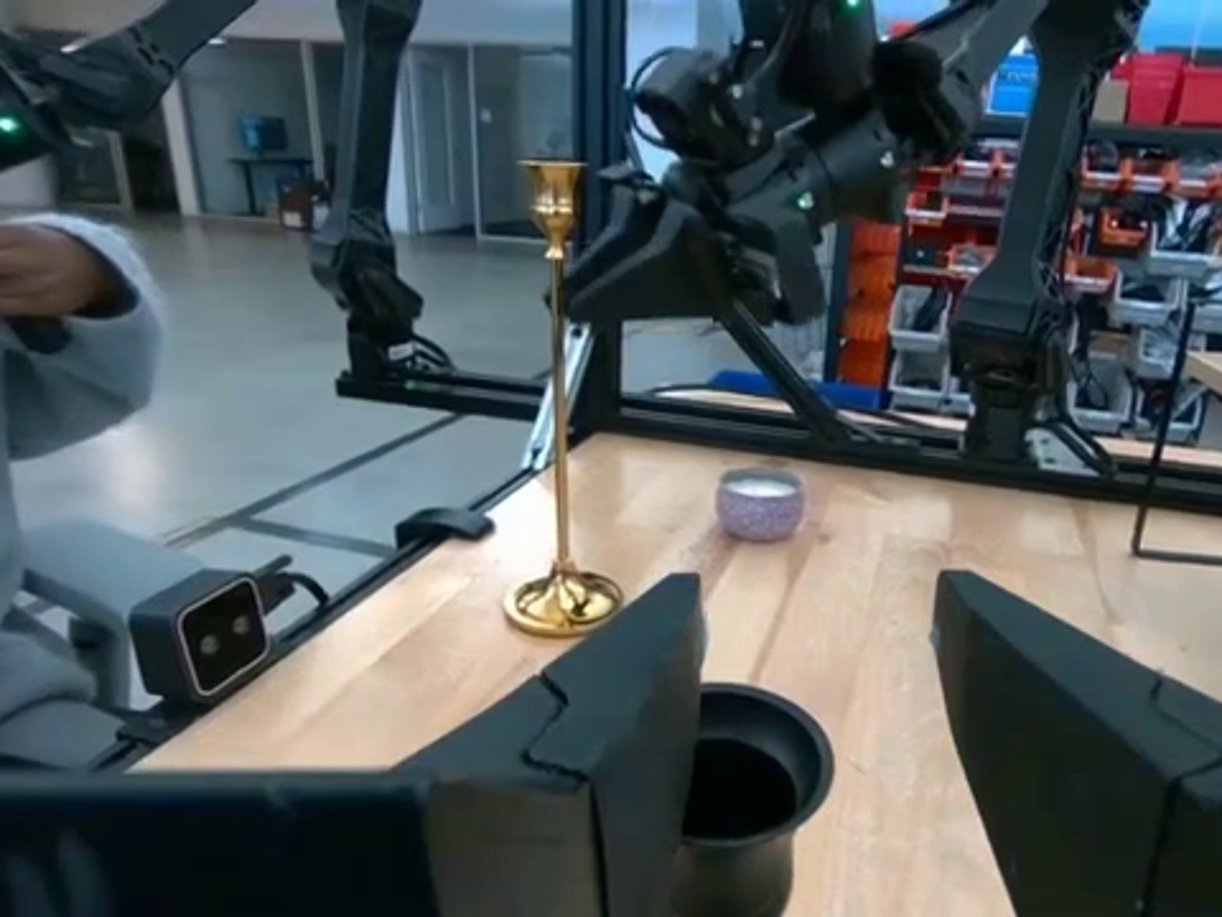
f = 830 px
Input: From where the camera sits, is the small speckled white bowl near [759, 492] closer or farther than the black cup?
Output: farther
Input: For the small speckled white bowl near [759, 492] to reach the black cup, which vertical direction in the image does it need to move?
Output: down
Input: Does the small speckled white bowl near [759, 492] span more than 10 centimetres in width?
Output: no
